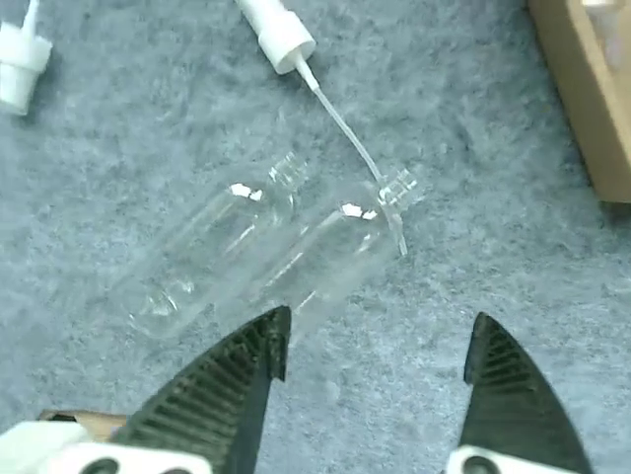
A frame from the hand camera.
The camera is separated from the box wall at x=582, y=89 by 0.175 m.
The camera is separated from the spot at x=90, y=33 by 0.238 m.
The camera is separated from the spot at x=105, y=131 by 0.243 m.
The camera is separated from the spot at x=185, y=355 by 0.250 m.
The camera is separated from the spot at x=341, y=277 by 0.229 m.
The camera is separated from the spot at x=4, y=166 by 0.257 m.
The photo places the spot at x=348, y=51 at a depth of 0.217 m.
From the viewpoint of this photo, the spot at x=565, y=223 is 0.207 m away.
